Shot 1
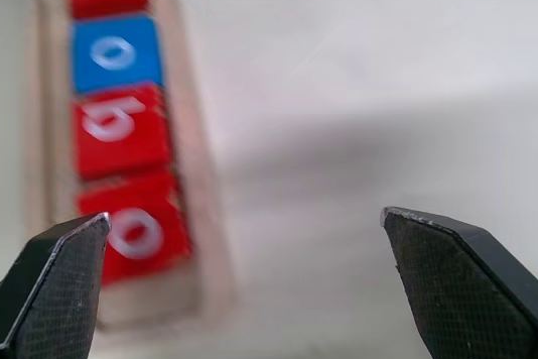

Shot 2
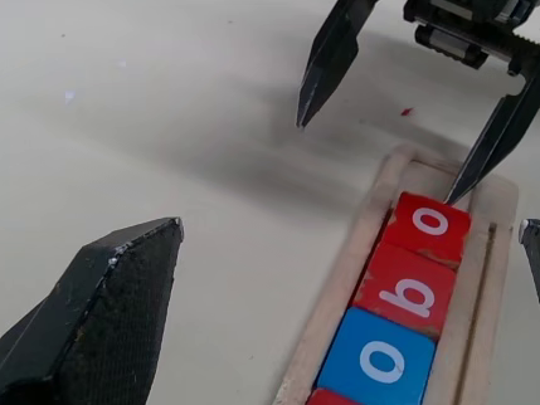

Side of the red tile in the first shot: left.
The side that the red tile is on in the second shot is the right.
